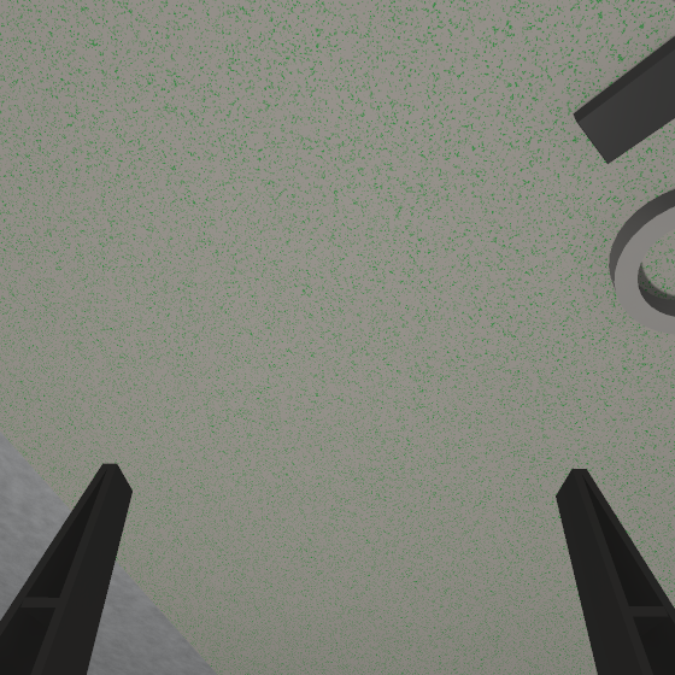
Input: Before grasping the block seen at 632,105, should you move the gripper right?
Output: yes
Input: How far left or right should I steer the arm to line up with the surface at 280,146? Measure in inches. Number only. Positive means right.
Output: -1.9
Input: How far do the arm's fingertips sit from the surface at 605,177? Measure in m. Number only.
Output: 0.340
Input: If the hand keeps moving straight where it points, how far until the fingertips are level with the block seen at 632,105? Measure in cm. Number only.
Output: 26.8
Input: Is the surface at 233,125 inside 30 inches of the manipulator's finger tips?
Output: yes
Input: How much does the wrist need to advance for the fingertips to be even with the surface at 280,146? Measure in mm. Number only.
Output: 324
